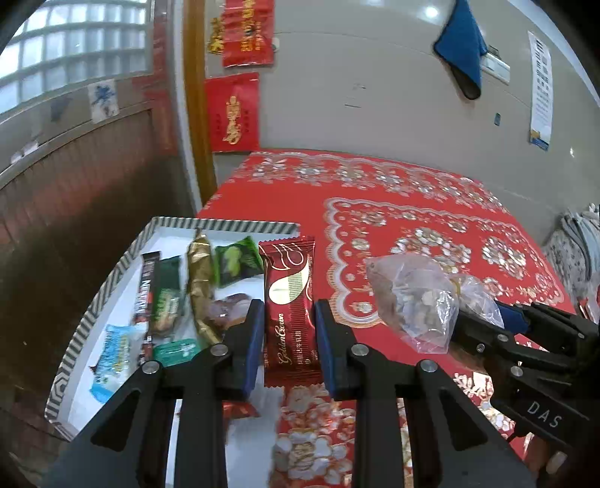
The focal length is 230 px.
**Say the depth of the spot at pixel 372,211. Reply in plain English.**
Looking through the camera, the spot at pixel 372,211 is about 41.1 centimeters away.

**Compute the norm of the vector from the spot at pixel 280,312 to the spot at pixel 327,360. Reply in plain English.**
The real-world distance between the spot at pixel 280,312 and the spot at pixel 327,360 is approximately 4.5 centimeters.

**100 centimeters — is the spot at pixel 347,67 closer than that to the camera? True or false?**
true

